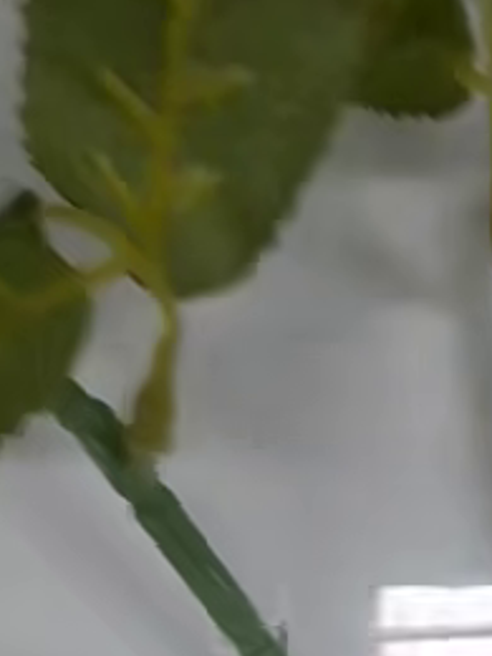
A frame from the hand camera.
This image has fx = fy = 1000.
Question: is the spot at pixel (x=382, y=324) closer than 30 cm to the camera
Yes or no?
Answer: yes

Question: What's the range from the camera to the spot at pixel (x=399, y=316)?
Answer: 13.9 cm

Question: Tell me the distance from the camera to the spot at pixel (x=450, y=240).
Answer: 13.7 cm

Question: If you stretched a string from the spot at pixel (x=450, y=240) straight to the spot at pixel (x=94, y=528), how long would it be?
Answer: 6.4 cm

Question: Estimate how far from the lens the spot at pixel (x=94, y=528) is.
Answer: 14.1 cm

